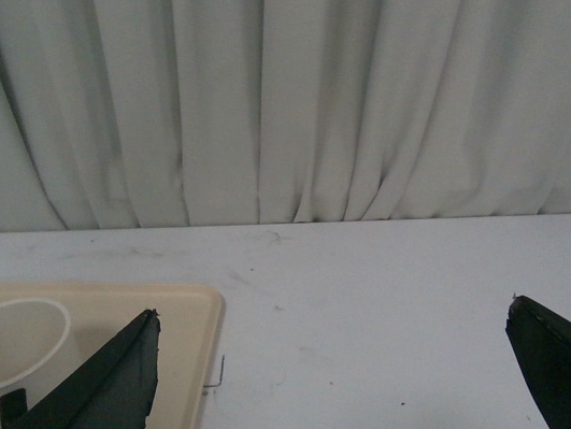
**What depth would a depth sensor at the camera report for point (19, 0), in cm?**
41.3 cm

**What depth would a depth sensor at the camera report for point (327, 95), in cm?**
49.4 cm

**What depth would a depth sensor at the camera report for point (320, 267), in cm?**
53.4 cm

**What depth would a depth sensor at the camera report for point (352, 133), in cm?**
52.7 cm

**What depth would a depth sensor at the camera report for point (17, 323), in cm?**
33.7 cm

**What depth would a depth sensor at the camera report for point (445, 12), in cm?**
43.7 cm

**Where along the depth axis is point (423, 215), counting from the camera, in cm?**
62.5 cm

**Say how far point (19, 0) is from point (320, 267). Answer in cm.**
42.8 cm

